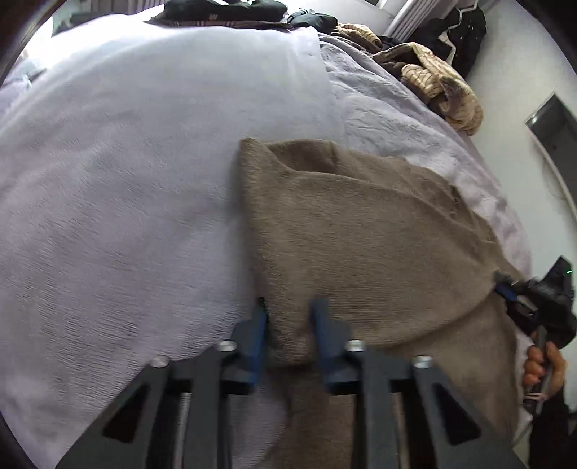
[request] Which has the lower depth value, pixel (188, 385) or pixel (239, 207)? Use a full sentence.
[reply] Of pixel (188, 385) and pixel (239, 207), the lower depth value goes to pixel (188, 385).
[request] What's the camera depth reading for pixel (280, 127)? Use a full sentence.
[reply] Pixel (280, 127) is at a depth of 0.188 m.
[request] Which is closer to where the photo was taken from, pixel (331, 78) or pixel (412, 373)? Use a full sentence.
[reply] Between pixel (331, 78) and pixel (412, 373), the one more in the foreground is pixel (412, 373).
